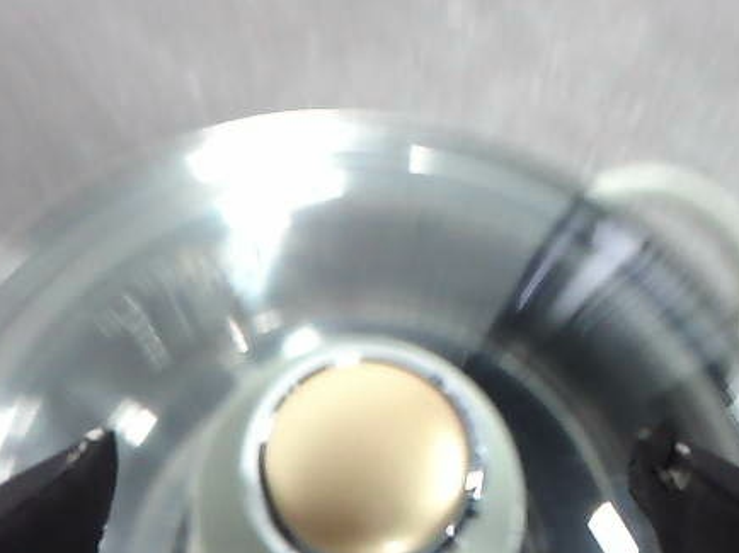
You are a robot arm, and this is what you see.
The distance between the lens and the point at column 360, row 210 is 254 mm.
Depth comparison of the point at column 659, row 422 and the point at column 353, row 444: the farther is the point at column 659, row 422.
The point at column 382, row 7 appears at a camera distance of 467 mm.
The nearer to the camera, of the point at column 176, row 119 and the point at column 641, row 267, is the point at column 641, row 267.
The 3D distance between the point at column 353, row 444 and the point at column 641, row 267 comes to 128 mm.
The point at column 133, row 322 lies at roughly 229 mm from the camera.
